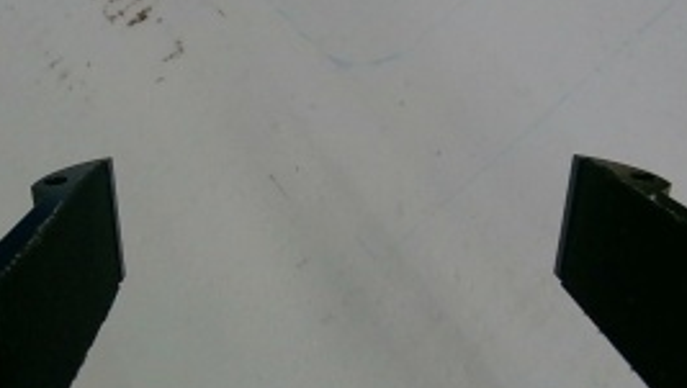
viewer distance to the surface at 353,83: 29 centimetres.
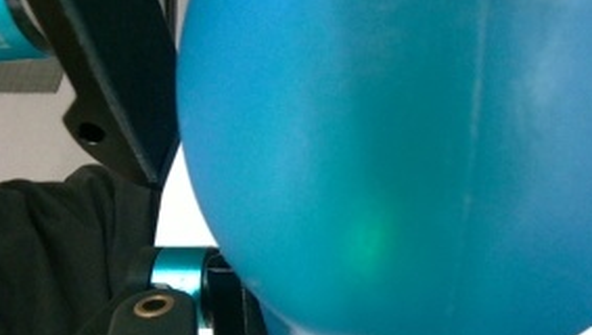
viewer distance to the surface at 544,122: 4 centimetres.
